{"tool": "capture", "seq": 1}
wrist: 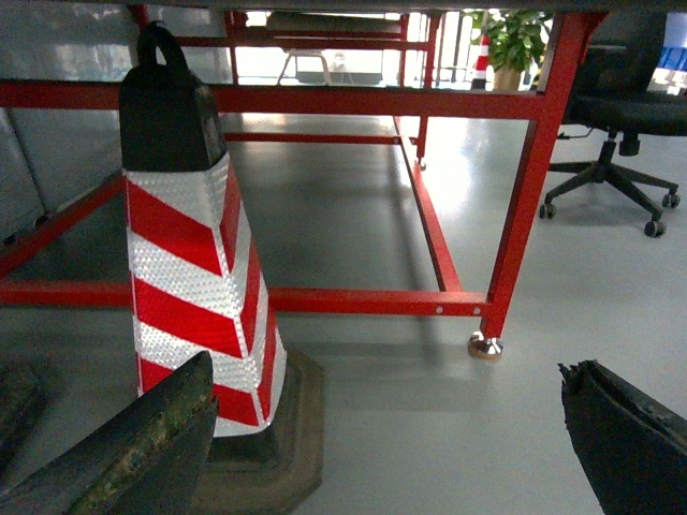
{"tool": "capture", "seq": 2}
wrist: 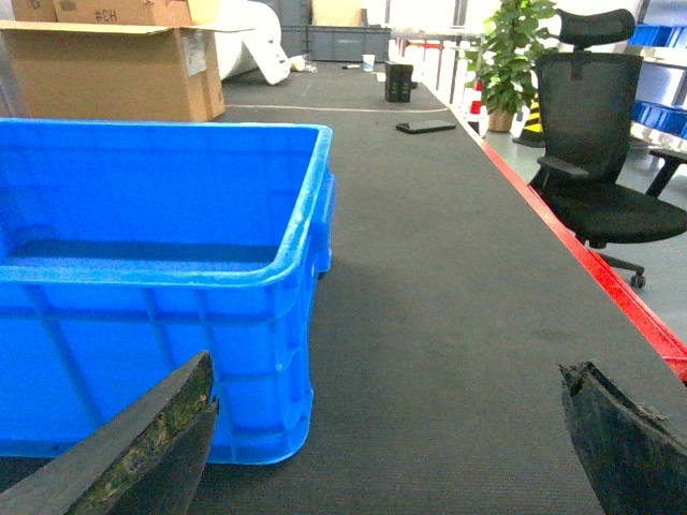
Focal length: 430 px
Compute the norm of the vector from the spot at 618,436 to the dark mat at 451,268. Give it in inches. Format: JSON {"estimate_in": 19}
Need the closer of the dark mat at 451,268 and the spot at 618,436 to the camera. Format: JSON {"estimate": "spot at 618,436"}
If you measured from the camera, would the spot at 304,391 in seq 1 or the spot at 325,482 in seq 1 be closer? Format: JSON {"estimate": "spot at 325,482 in seq 1"}
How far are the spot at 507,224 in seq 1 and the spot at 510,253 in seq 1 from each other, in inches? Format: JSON {"estimate_in": 2}
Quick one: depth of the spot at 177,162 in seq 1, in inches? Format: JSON {"estimate_in": 20}
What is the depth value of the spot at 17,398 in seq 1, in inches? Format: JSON {"estimate_in": 31}
